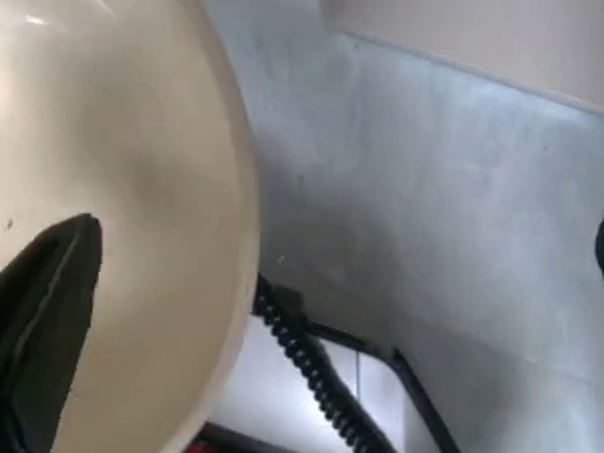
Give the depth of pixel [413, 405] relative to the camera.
47.7 cm
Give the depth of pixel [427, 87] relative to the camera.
71.6 cm
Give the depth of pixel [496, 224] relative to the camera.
70.5 cm
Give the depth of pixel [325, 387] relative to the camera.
46.4 cm
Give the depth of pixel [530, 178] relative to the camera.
70.3 cm
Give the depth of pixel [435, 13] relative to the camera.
59.8 cm
